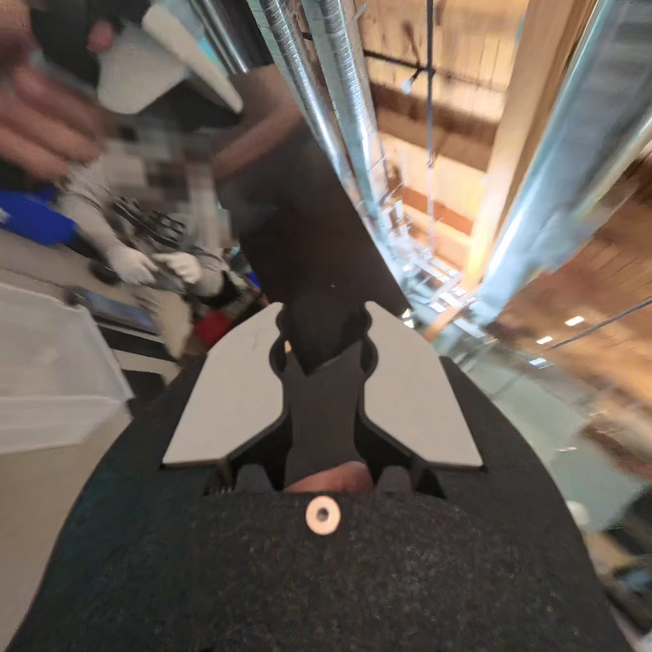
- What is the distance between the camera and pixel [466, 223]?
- Depth: 4.021 meters.
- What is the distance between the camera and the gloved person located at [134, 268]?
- Depth: 0.907 meters.
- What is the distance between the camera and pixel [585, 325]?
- Depth: 4.025 meters.
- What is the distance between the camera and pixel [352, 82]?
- Depth: 2.706 meters.
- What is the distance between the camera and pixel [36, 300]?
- Depth: 0.411 meters.
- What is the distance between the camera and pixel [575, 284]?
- Depth: 3.357 meters.
